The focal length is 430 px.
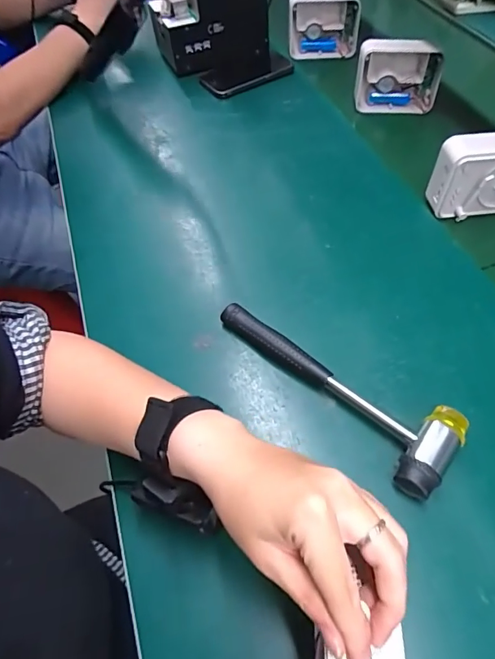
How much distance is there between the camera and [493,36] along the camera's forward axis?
33.16 inches

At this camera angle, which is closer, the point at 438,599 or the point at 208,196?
the point at 438,599

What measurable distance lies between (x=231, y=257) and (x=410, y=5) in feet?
3.30

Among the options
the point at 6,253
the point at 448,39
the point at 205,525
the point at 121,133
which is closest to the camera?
the point at 205,525

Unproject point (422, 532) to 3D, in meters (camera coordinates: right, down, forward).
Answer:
(0.142, 0.163, 0.340)

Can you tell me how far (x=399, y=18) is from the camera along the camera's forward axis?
1.08 m

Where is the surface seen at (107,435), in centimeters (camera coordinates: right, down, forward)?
(-10.6, 8.1, 34.4)

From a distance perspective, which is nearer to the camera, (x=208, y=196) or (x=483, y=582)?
(x=483, y=582)

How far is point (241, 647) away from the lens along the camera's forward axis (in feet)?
1.15

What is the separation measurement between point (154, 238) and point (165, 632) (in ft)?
1.36

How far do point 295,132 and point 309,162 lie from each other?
7.5 centimetres

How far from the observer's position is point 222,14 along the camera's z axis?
72.0cm

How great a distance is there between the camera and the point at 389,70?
2.155 ft

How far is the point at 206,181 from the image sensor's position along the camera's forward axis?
617 millimetres

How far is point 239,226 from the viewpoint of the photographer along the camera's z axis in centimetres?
55.1

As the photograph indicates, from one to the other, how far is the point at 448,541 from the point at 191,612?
0.22m

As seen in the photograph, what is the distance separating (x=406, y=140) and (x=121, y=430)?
0.67 m

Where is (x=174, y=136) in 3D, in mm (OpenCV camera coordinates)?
(-111, -303, 677)

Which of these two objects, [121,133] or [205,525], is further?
[121,133]

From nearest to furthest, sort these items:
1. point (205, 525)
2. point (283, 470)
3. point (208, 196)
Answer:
point (283, 470) → point (205, 525) → point (208, 196)

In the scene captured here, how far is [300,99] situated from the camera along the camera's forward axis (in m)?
0.73

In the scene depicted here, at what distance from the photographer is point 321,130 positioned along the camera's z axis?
0.65 meters

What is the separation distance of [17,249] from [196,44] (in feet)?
1.63
